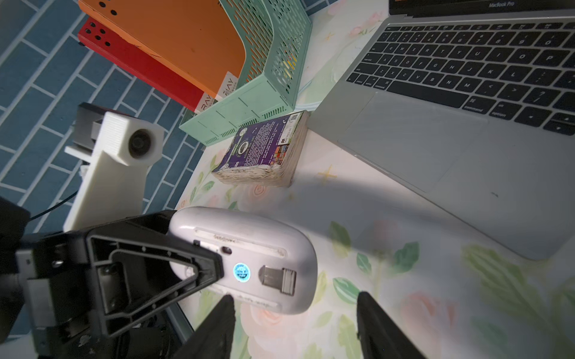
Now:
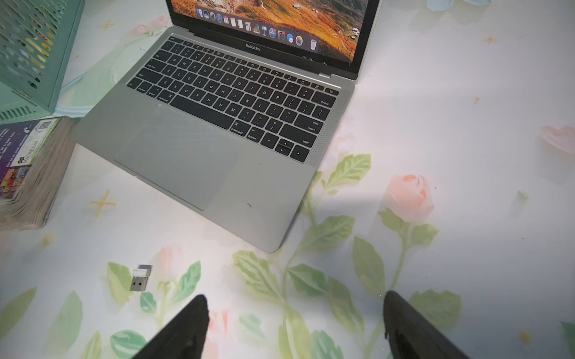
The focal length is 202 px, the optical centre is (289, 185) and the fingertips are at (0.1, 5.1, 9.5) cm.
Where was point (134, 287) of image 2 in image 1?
[352, 247]
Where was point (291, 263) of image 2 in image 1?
[570, 284]
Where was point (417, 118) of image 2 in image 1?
out of view
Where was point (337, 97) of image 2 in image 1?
out of view
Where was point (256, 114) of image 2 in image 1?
[506, 85]
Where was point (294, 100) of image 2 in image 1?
out of view
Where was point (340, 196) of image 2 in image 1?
out of view
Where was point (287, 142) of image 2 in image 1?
[569, 116]
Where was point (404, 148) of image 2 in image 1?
out of view
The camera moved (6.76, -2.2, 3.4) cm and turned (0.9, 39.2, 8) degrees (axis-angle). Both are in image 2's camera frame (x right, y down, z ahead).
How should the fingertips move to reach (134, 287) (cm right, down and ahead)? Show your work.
In image 1: (352, 247)
Lens distortion: small
Corrected for the turn = (352, 247) rotated by (-0.9, -39.2, -8) degrees = (217, 252)
Disparity in x = 217 - 134 = 83 px
Pixels from centre = 217 - 289 = -72 px
Depth = (focal length · move right - pixels from centre · move ahead) / disparity = (202 · 6.76 - (-72) · 3.4) / 83 = (1365.52 - (-244.8)) / 83 = 1610.32 / 83 = 19.4 cm
Right of the camera ≈ -14.9 cm
Down from the camera ≈ 9.2 cm
From the fingertips = (right, down, depth) - fingertips = (-14.9, 9.2, 19.4) - (0.1, 5.1, 9.5) = (-15.0, 4.1, 9.9) cm
Between the fingers? no
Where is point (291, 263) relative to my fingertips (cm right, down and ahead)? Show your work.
In image 1: (570, 284)
Lens distortion: small
Corrected for the turn = (570, 284) rotated by (-0.9, -39.2, -8) degrees = (350, 230)
Disparity in x = 350 - 291 = 59 px
Pixels from centre = 350 - 289 = 61 px
Depth = (focal length · move right - pixels from centre · move ahead) / disparity = (202 · 6.76 - 61 · 3.4) / 59 = (1365.52 - 207.4) / 59 = 1158.12 / 59 = 19.6 cm
Right of the camera ≈ 0.2 cm
Down from the camera ≈ 7.0 cm
From the fingertips = (right, down, depth) - fingertips = (0.2, 7.0, 19.6) - (0.1, 5.1, 9.5) = (0.1, 1.9, 10.1) cm
Between the fingers? no
